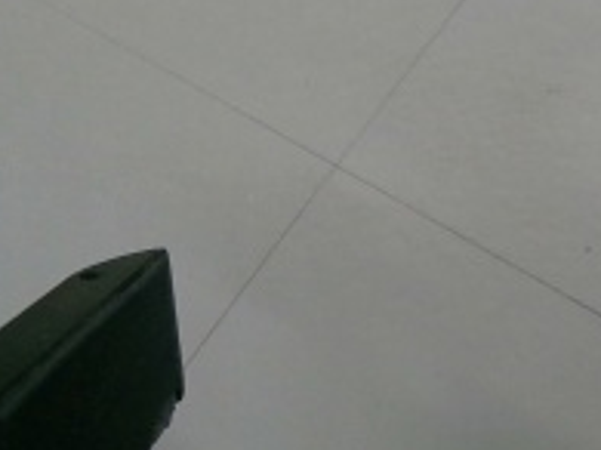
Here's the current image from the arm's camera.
depth from camera for pixel (433, 380)
Answer in a sentence.

Its depth is about 166 mm.

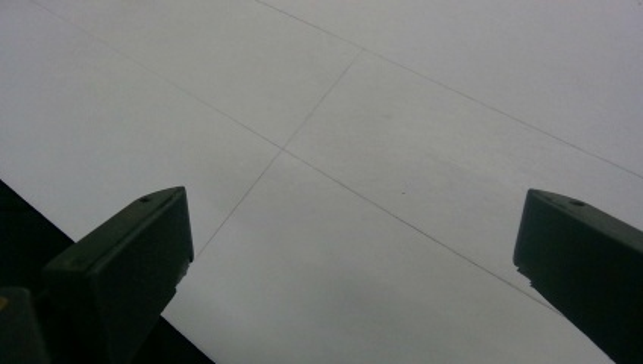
depth from camera for pixel (346, 258)
Answer in a sentence.

Its depth is about 172 mm.

